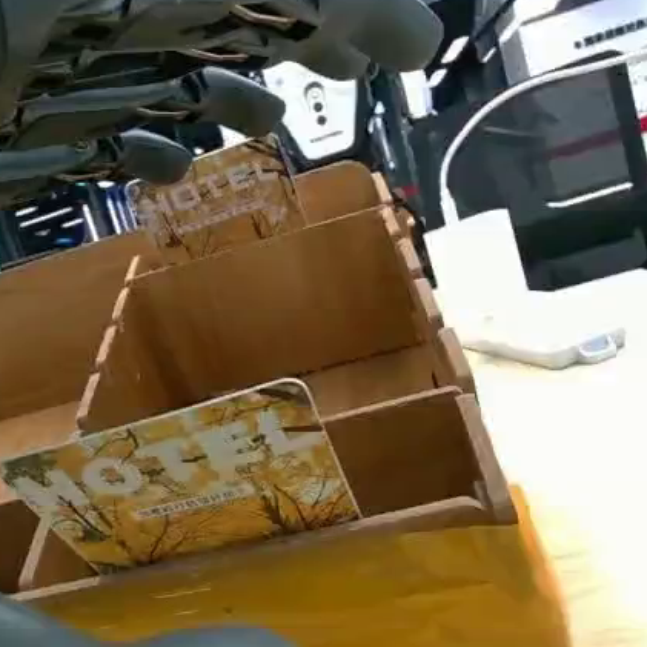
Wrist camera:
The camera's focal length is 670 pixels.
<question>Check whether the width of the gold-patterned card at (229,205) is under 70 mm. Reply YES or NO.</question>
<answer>YES</answer>
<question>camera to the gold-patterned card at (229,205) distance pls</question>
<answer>22.4 cm</answer>
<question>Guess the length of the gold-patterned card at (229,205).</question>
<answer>5.4 cm</answer>
